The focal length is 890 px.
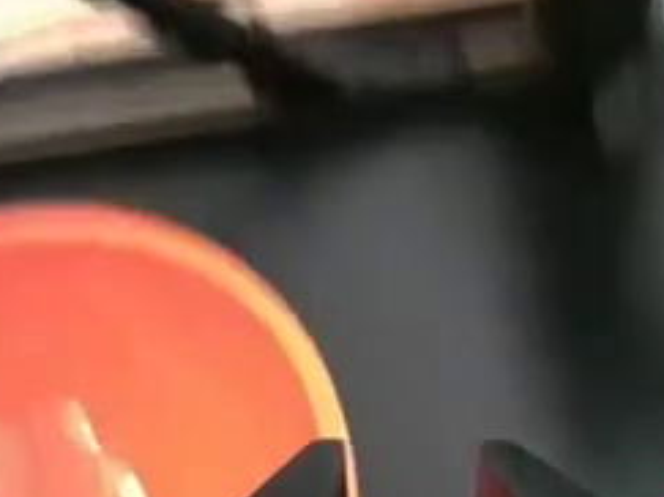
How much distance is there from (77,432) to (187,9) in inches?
8.17

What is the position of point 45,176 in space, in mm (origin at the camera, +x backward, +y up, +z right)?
(-493, 40, -159)

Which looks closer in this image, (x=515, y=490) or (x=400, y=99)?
(x=515, y=490)

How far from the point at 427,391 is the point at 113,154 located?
0.238m

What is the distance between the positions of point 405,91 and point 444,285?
0.410 ft

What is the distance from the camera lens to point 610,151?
44.7 centimetres

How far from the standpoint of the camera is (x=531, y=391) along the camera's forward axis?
0.360m

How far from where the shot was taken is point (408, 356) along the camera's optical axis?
1.245ft

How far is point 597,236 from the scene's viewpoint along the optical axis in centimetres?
41.1

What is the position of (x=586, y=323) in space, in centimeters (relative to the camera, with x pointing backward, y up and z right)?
(-37.9, -3.2, 10.8)

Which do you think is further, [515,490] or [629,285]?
[629,285]

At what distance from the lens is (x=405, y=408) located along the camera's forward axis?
361 millimetres

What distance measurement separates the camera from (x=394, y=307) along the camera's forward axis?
39.8 centimetres

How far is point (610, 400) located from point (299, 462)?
0.286 metres

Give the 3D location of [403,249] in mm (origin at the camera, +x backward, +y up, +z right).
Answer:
(-421, -1, 33)

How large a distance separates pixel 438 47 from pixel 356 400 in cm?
21.4

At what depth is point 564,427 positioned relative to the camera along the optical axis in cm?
34.6

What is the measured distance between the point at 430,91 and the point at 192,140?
13.3 centimetres

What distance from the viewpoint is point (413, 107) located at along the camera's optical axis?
1.596ft

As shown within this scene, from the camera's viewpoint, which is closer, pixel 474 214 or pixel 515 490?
pixel 515 490

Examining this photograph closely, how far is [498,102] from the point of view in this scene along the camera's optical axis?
484mm
